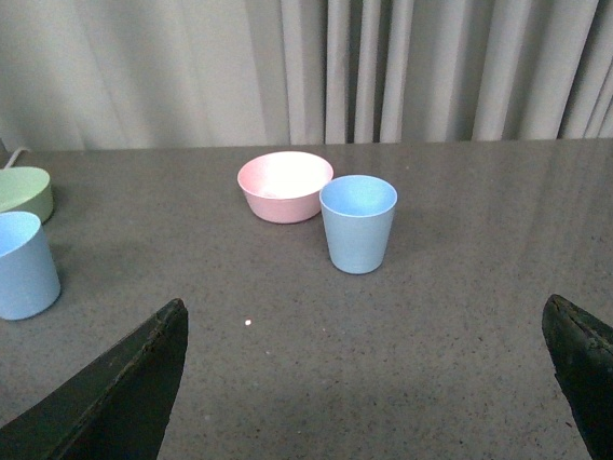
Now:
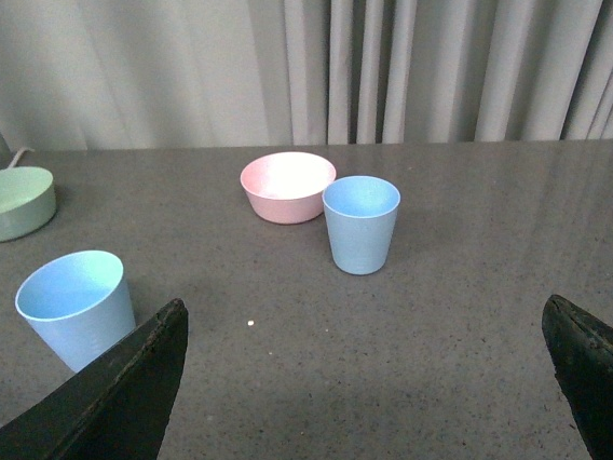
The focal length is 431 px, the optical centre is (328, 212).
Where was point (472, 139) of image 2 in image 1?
[469, 138]
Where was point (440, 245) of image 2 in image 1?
[438, 244]
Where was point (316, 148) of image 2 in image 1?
[313, 147]
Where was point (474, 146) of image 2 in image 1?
[471, 145]
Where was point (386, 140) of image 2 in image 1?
[384, 140]
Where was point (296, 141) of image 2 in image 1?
[293, 141]
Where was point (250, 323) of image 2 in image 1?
[248, 322]
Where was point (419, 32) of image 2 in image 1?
[416, 32]
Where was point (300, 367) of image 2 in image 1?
[297, 366]
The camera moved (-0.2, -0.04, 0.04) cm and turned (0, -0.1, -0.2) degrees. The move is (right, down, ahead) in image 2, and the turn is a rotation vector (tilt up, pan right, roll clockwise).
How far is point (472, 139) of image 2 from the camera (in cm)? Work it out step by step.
In image 1: (469, 138)
Lens distortion: small
With the camera's turn undone = (469, 138) rotated by (0, 0.1, 0.2) degrees = (470, 138)
Shift in x = 470 − 472 = -2 px, too small to triangulate
Depth by eye ≈ 75.6 cm
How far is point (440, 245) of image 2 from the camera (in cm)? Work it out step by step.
In image 1: (438, 244)
Lens distortion: small
With the camera's turn undone = (438, 244) rotated by (0, 0.1, 0.2) degrees = (439, 244)
Shift in x = 439 − 440 = -1 px, too small to triangulate
Depth by eye ≈ 49.1 cm
